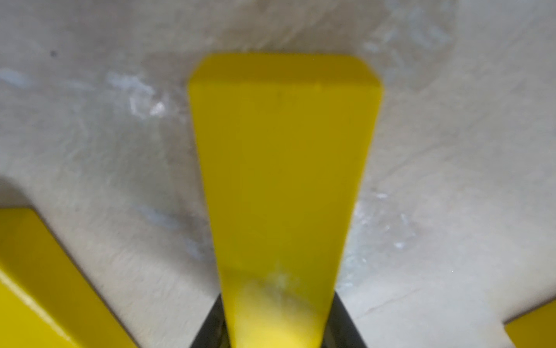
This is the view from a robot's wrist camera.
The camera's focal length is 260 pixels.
Between the point at x=430, y=253 and the point at x=538, y=59, the more distant from the lens is the point at x=430, y=253.
The distance between the camera and the point at x=14, y=316 comes out to 76 mm.
The depth of the point at x=50, y=115 is 54 mm.
The point at x=14, y=184 lies at roughly 65 mm from the camera.
The point at x=430, y=253 and the point at x=14, y=316 sit about 122 mm from each other.
Relative to the camera, the point at x=165, y=175 sits at a depth of 64 mm.
